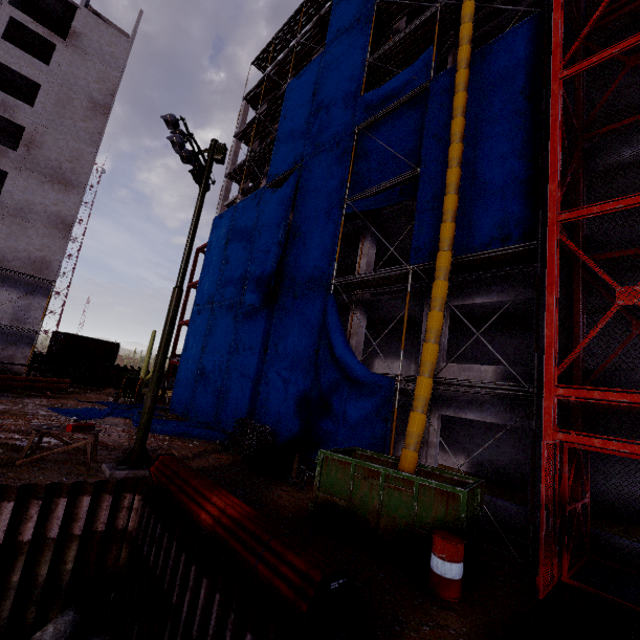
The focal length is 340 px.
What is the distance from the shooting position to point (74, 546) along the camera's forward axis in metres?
8.31

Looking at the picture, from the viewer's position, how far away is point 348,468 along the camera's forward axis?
8.20 m

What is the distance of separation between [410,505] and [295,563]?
3.32 m

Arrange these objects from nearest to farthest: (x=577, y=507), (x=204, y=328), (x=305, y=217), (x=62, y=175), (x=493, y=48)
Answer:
(x=577, y=507) < (x=493, y=48) < (x=305, y=217) < (x=204, y=328) < (x=62, y=175)

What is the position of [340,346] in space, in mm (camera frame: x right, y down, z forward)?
(795, 1005, 12728)

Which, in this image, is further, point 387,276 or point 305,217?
point 305,217

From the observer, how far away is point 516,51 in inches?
435

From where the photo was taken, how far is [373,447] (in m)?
11.1

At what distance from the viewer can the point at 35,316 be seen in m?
26.4

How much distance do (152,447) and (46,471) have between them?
177 inches

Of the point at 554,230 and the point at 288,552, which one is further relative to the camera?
the point at 554,230

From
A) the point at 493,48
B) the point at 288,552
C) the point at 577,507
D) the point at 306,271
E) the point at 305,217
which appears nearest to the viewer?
the point at 288,552

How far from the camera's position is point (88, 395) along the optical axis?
89.3 ft

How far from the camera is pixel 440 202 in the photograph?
1174 centimetres

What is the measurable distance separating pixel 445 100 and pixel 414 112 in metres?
1.87

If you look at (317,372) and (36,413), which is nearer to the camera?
(317,372)

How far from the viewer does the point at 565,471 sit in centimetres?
670

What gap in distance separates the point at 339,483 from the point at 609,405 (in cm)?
695

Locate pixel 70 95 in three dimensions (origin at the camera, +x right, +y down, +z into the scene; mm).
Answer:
(-21049, -18899, 28801)

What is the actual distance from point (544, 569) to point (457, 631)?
2.68m

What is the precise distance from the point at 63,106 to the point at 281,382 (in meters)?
31.2

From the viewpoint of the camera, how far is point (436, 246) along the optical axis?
448 inches

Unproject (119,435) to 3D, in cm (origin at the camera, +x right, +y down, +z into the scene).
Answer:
(-872, 503, 1458)
